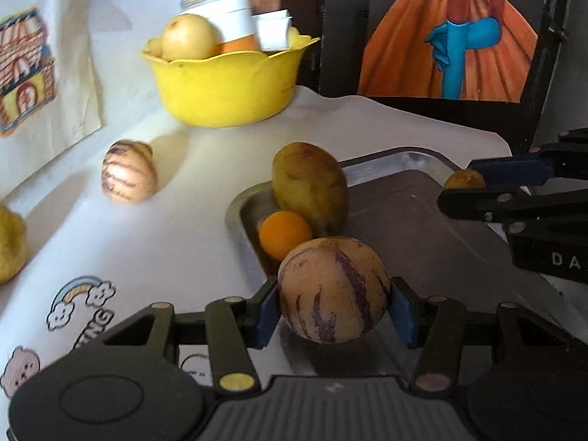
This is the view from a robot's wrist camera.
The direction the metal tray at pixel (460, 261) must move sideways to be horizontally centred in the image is left.
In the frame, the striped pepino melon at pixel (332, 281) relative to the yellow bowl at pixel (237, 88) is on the right.
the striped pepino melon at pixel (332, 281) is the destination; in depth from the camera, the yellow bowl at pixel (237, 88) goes closer
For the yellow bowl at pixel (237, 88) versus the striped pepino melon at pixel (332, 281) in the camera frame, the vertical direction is up.
